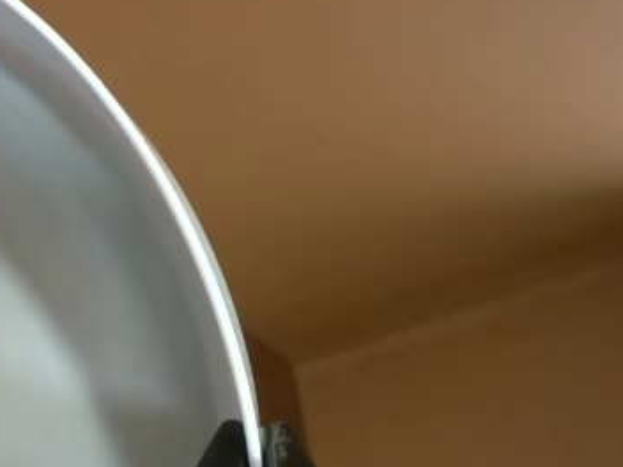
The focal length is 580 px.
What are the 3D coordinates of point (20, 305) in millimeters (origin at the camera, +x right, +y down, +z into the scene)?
(-55, 13, 103)

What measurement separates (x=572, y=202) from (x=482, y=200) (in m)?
0.123

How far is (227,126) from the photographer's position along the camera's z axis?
0.512 meters

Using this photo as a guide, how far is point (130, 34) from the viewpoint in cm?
41.8

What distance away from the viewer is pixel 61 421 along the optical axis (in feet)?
0.348

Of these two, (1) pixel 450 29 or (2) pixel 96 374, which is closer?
(2) pixel 96 374

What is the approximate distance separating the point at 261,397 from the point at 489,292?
351 mm

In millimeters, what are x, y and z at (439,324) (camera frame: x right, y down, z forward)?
(183, 132, 854)

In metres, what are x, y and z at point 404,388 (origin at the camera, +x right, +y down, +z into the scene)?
(0.132, 0.224, 0.847)

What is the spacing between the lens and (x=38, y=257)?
10.0cm

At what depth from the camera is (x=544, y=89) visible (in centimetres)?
55.1

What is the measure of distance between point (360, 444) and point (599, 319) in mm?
365

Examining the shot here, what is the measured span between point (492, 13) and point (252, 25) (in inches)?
7.59

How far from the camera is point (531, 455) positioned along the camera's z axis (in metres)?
0.746

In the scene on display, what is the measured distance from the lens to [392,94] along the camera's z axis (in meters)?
0.520

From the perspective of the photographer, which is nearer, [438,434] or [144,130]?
[144,130]

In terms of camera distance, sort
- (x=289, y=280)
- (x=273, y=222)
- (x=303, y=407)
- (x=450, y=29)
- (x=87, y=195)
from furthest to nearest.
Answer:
(x=303, y=407)
(x=289, y=280)
(x=273, y=222)
(x=450, y=29)
(x=87, y=195)

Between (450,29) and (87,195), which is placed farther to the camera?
(450,29)

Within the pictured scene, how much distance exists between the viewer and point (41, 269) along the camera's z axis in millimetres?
101

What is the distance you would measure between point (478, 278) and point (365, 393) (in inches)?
9.33

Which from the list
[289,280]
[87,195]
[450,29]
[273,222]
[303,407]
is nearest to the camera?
[87,195]

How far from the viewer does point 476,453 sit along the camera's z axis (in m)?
0.772

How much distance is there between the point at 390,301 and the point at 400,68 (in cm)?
40.6
